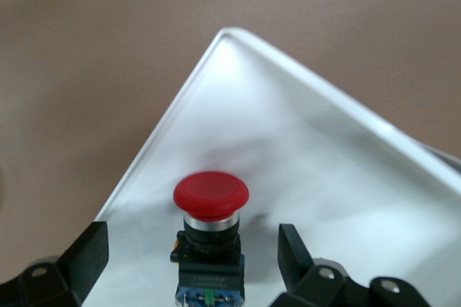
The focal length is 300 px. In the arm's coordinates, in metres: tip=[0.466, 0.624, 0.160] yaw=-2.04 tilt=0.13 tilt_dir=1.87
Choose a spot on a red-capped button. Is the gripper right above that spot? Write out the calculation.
Red-capped button: at (209, 195)
Going straight down, the gripper lands at: (196, 232)
Error right in the picture: about 0.009 m
Error up in the picture: about 0.025 m
Picture right, in the arm's axes = (cos(yaw), sin(yaw)) = (cos(-2.04), sin(-2.04)) = (-0.452, -0.892)
Picture up, in the arm's axes = (-sin(yaw), cos(yaw)) = (0.892, -0.452)
Move = error right * picture right + error up * picture up = 0.009 * (-0.452, -0.892) + 0.025 * (0.892, -0.452) = (0.018, -0.019) m
Goal = tip + move = (0.466, 0.624) + (0.018, -0.019) = (0.484, 0.605) m
Distance to move = sqrt(0.018^2 + (-0.019)^2) = 0.026 m
Lined up (within 0.02 m)? 0.026 >= 0.02, so no
